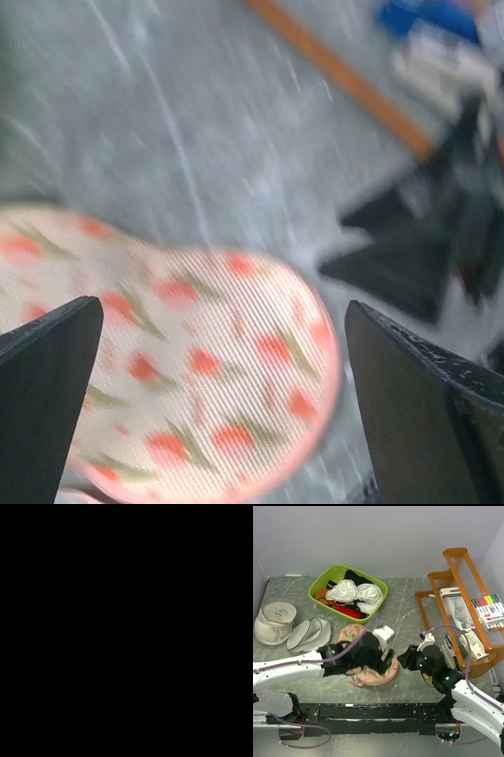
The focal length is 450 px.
Forward distance along the tool axis, fingertips to the bag @ (x=207, y=358)?
A. 67 millimetres
B. 139 millimetres
A. 67 millimetres
teleop check: sideways distance from claw to the bag @ (x=207, y=358)?
left by 19 millimetres
